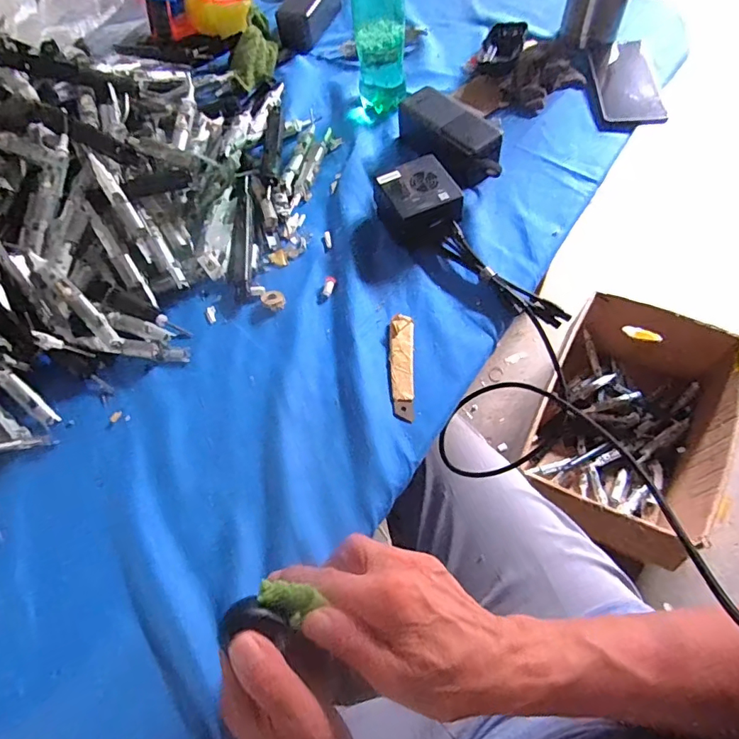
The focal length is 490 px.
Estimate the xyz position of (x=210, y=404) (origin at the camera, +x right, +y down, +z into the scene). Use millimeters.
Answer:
(-150, 33, 463)

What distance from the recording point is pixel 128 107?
55.4cm

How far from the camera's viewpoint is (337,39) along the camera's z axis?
734 mm

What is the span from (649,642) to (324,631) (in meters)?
0.19

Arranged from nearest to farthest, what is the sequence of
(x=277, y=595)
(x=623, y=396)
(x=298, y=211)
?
(x=277, y=595)
(x=298, y=211)
(x=623, y=396)

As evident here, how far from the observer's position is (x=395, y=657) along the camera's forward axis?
0.874 ft

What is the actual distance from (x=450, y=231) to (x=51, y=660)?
1.665 feet

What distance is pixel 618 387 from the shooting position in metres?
1.04

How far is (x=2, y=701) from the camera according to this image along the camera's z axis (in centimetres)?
36.1

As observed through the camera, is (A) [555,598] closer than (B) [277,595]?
No

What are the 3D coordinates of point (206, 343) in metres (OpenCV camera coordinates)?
(-0.164, -0.026, 0.496)

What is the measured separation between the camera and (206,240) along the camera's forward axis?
0.52m

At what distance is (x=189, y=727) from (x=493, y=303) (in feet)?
1.39

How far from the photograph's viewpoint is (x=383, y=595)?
279 millimetres

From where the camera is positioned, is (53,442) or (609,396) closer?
(53,442)

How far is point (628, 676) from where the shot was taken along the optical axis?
11.04 inches

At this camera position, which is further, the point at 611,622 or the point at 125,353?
the point at 125,353

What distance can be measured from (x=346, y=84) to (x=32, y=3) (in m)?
0.44

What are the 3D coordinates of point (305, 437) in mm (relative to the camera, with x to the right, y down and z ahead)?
(-57, 61, 438)

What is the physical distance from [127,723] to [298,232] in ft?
1.51

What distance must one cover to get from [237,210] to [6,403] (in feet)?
0.97

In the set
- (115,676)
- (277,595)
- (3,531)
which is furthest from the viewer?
(3,531)

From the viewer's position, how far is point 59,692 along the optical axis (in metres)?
0.36
